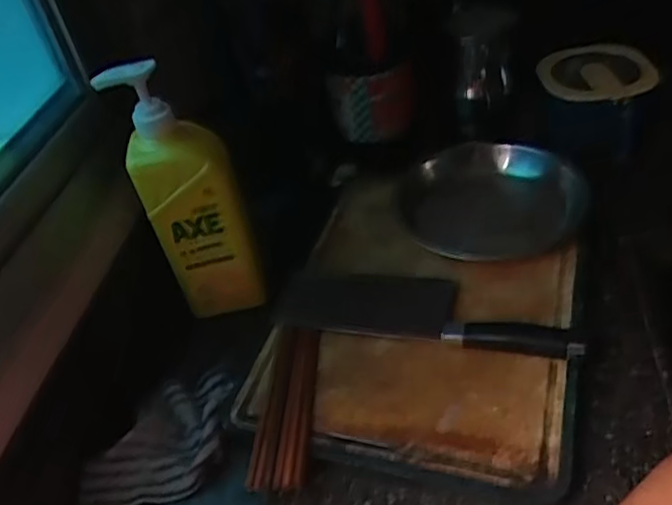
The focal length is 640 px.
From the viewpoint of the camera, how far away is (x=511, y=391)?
1.813 feet

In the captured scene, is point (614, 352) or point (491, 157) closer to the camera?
point (614, 352)

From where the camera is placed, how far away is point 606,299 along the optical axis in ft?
2.053

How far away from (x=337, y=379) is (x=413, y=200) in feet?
0.911

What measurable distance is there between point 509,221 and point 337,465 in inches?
12.35

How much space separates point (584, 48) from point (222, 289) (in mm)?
540

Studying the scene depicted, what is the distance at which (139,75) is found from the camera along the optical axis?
53.5 cm

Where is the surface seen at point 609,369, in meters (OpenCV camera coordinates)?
(0.249, 0.106, 0.577)

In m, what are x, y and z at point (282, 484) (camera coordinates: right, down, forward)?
(-0.044, 0.187, 0.513)

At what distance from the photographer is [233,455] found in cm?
56.4

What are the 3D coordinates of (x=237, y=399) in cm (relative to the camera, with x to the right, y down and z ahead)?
(-9.2, 13.8, 59.6)

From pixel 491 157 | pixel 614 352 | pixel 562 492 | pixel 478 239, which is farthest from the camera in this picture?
pixel 491 157

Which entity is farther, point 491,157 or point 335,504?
point 491,157

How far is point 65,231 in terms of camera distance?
608mm

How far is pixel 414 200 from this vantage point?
2.553 ft

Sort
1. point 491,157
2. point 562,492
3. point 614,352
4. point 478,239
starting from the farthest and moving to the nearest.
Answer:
1. point 491,157
2. point 478,239
3. point 614,352
4. point 562,492

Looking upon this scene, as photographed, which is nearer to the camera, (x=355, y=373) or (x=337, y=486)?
(x=337, y=486)

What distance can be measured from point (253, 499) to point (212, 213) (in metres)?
0.258

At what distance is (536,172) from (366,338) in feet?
0.946

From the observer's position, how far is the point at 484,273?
64.8 centimetres

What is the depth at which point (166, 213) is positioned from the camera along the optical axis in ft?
1.943

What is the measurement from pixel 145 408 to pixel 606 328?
442mm

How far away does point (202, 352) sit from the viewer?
691 millimetres
